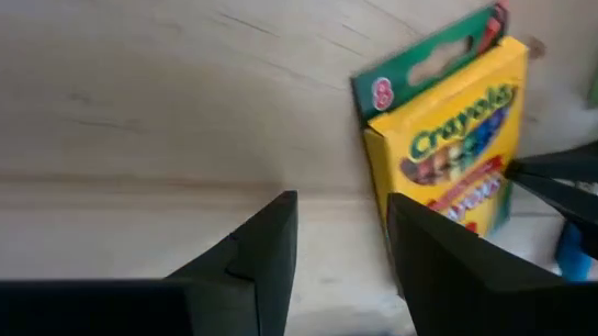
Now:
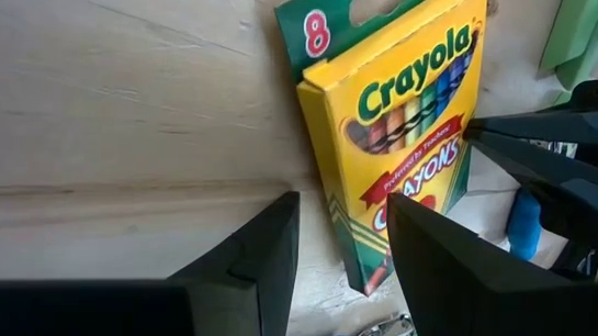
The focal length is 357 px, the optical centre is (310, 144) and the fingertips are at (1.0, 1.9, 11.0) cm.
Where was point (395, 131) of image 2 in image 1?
[441, 168]
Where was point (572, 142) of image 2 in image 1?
out of view
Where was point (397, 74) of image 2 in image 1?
[443, 123]
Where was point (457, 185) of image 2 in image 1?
[499, 214]
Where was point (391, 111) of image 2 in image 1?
[437, 152]
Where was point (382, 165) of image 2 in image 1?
[429, 194]
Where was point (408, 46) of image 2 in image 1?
[453, 102]
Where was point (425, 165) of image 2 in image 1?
[468, 196]
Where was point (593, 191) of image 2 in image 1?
out of view
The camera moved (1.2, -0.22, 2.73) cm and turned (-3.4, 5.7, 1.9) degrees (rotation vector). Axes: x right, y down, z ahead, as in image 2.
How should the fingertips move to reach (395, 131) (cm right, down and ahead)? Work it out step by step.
In image 1: (441, 168)
Lens distortion: too large to triangulate
Depth ~ 10.4 cm
Right of the camera = (x - centre x) * depth / focal length = (395 - 310) * 10.4 / 357 = 2.5 cm
Down from the camera = (y - centre y) * depth / focal length = (131 - 144) * 10.4 / 357 = -0.4 cm
From the fingertips = (right, down, depth) - fingertips = (2.5, -0.4, 10.4) - (1.0, 1.9, 11.0) = (1.5, -2.3, -0.6) cm
Would closing now pinch that exact spot? no
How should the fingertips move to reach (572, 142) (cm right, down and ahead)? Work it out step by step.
In image 1: out of view, so can't triangulate
Depth ~ 13.8 cm
Right of the camera ~ 10.3 cm
Down from the camera ~ -0.1 cm
From the fingertips = (right, down, depth) - fingertips = (10.3, -0.1, 13.8) - (1.0, 1.9, 11.0) = (9.3, -2.0, 2.8) cm
Would closing now pinch that exact spot? no
